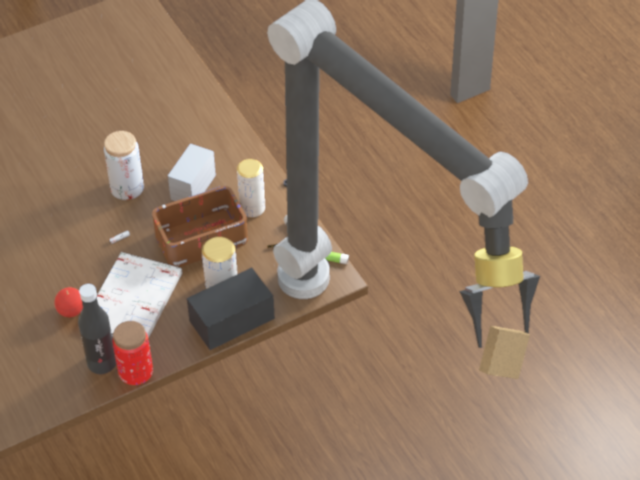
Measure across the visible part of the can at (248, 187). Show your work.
Actual span ≈ 5.2 cm
Opposite edges: (238, 188), (263, 187)
Span in the image = √((263 - 238)² + (188 - 187)²) = 25 px
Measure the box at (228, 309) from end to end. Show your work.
Actual span ≈ 17.1 cm
Opposite edges: (193, 326), (269, 290)
Span in the image = √((269 - 193)² + (326 - 290)²) = 84 px
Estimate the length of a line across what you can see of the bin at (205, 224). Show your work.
Actual span ≈ 19.2 cm
Opposite edges: (157, 241), (244, 212)
Span in the image = √((244 - 157)² + (241 - 212)²) = 92 px
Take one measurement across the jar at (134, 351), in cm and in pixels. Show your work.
Actual span ≈ 6.7 cm
Opposite edges: (115, 355), (149, 349)
Span in the image = √((149 - 115)² + (355 - 349)²) = 35 px
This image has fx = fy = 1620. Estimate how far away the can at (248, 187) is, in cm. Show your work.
Depth = focal length × actual span / span in the image = 1620 × 5.2 / 25 = 337.0 cm
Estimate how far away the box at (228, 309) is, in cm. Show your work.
Depth = focal length × actual span / span in the image = 1620 × 17.1 / 84 = 329.8 cm
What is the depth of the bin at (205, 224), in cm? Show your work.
Depth = focal length × actual span / span in the image = 1620 × 19.2 / 92 = 338.1 cm
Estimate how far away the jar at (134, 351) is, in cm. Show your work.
Depth = focal length × actual span / span in the image = 1620 × 6.7 / 35 = 310.1 cm
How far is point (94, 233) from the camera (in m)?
3.448
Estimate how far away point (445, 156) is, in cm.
280.2
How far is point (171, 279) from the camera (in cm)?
334.5
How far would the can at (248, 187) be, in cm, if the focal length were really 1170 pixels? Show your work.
Depth = focal length × actual span / span in the image = 1170 × 5.2 / 25 = 243.4 cm
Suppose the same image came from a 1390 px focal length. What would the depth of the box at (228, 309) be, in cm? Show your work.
Depth = focal length × actual span / span in the image = 1390 × 17.1 / 84 = 283.0 cm
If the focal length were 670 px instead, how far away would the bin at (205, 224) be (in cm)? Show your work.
Depth = focal length × actual span / span in the image = 670 × 19.2 / 92 = 139.8 cm
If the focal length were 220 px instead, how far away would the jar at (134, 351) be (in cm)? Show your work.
Depth = focal length × actual span / span in the image = 220 × 6.7 / 35 = 42.1 cm
